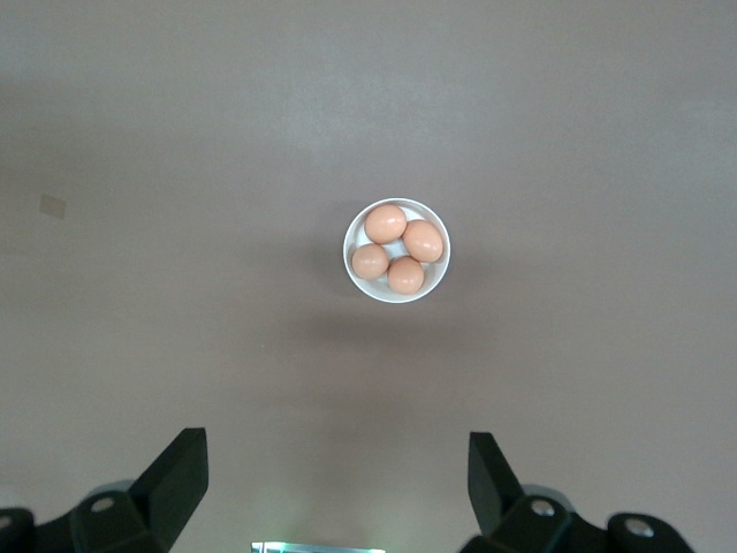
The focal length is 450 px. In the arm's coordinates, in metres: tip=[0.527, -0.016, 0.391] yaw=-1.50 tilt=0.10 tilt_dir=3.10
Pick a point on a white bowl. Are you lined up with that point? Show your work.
White bowl: at (377, 288)
Going straight down, the gripper lands at: (362, 266)
Error right in the picture: about 0.016 m
Error up in the picture: about -0.028 m
Picture right, in the arm's axes = (cos(yaw), sin(yaw)) = (cos(-1.50), sin(-1.50)) = (0.071, -0.997)
Picture up, in the arm's axes = (-sin(yaw), cos(yaw)) = (0.997, 0.071)
Move = error right * picture right + error up * picture up = 0.016 * (0.071, -0.997) + (-0.028) * (0.997, 0.071) = (-0.027, -0.018) m
New position = tip + move = (0.527, -0.016) + (-0.027, -0.018) = (0.500, -0.034) m
Length of the move = sqrt((-0.027)^2 + (-0.018)^2) = 0.032 m
Lined up (within 0.02 m)? 0.032 >= 0.02, so no
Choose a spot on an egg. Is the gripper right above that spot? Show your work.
Egg: at (385, 225)
Going straight down, the gripper lands at: (362, 266)
Error right in the picture: about 0.026 m
Error up in the picture: about 0.045 m
Picture right, in the arm's axes = (cos(yaw), sin(yaw)) = (cos(-1.50), sin(-1.50)) = (0.071, -0.997)
Picture up, in the arm's axes = (-sin(yaw), cos(yaw)) = (0.997, 0.071)
Move = error right * picture right + error up * picture up = 0.026 * (0.071, -0.997) + 0.045 * (0.997, 0.071) = (0.047, -0.023) m
New position = tip + move = (0.527, -0.016) + (0.047, -0.023) = (0.574, -0.039) m
Length of the move = sqrt(0.047^2 + (-0.023)^2) = 0.052 m
Lined up (within 0.02 m)? 0.052 >= 0.02, so no
